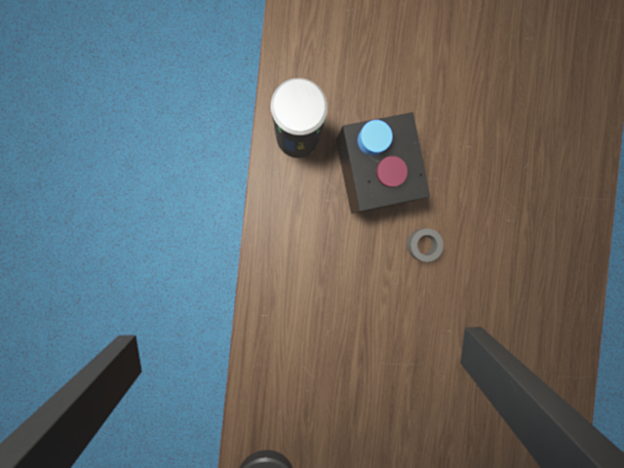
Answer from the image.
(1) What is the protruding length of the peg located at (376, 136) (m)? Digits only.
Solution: 0.02
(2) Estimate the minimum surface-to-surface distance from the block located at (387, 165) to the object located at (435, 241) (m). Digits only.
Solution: 0.05
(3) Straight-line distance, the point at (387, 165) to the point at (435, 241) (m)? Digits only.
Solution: 0.15
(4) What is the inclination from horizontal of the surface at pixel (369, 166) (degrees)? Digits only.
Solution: 0
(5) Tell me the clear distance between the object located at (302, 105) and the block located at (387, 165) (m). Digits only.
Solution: 0.03
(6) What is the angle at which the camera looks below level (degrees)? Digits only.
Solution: 86
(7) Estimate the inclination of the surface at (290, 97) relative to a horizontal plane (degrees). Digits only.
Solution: 0
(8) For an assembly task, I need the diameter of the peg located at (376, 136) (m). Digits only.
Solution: 0.04
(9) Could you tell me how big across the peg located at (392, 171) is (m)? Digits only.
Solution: 0.04
